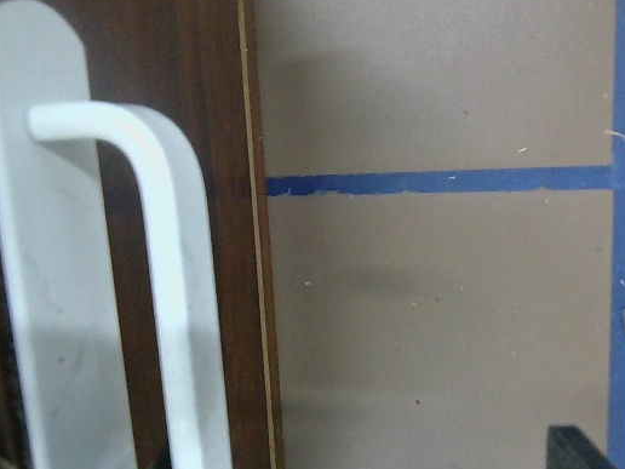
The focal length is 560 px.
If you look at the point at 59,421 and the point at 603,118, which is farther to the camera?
the point at 603,118

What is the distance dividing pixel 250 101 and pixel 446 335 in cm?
14.3

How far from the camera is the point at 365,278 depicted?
269 mm

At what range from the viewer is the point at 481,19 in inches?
9.20

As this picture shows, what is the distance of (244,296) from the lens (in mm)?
257

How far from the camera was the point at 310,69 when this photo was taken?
0.26m

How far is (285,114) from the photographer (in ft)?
0.89

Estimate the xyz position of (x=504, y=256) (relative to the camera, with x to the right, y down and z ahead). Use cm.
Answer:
(8.5, 1.0, 24.5)

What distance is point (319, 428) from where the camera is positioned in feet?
0.95

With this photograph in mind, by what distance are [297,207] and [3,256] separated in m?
0.16

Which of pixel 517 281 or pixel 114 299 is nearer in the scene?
pixel 114 299

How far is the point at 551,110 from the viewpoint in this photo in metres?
0.23

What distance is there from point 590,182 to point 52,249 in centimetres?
20.2

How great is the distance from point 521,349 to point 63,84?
0.21 meters

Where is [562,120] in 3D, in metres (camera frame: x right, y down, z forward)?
(0.104, -0.047, 0.229)

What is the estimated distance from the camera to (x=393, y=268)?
26.4cm

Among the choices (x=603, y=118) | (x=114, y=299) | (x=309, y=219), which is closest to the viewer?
(x=114, y=299)

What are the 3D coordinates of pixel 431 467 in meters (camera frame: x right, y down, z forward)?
(0.058, 0.114, 0.272)

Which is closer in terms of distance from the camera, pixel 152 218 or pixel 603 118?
pixel 152 218

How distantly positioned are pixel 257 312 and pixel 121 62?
13.4cm

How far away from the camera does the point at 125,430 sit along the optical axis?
0.15 metres

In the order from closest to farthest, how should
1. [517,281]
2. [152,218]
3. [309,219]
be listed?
1. [152,218]
2. [517,281]
3. [309,219]

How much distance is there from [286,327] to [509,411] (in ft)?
0.37
